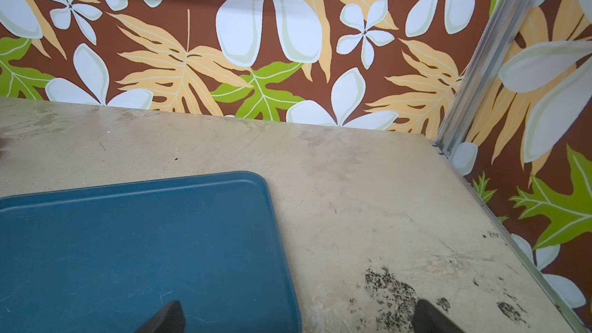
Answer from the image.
> left/right distance from the fingertips to the dark blue tray at (82, 259)
Use cm.
Roughly 20.0 cm to the left for the dark blue tray at (82, 259).
> What advance is still needed to bring the fingertips level with the dark blue tray at (82, 259)? Use cm.
It's 9.7 cm.
